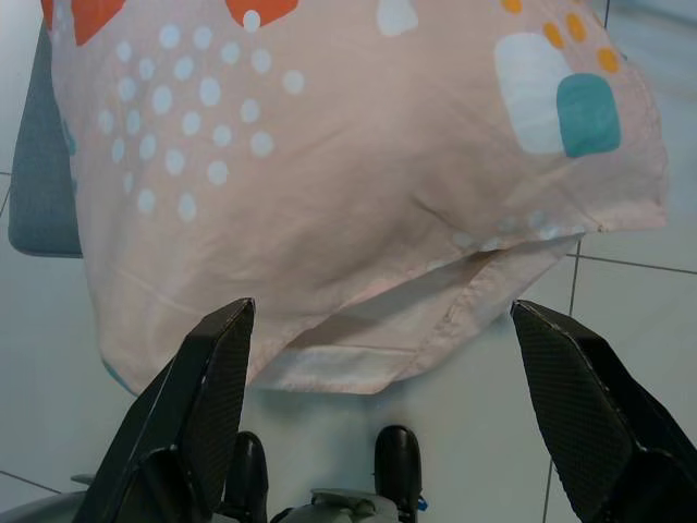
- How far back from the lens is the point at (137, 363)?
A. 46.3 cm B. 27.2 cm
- B
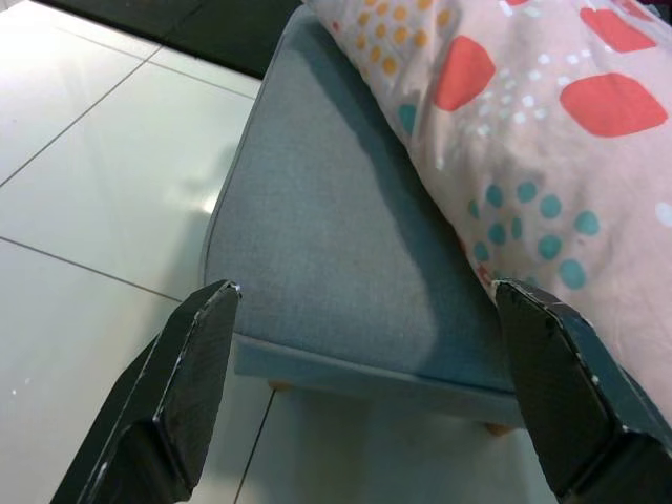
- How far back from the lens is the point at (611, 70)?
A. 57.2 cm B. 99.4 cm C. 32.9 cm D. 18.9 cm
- C
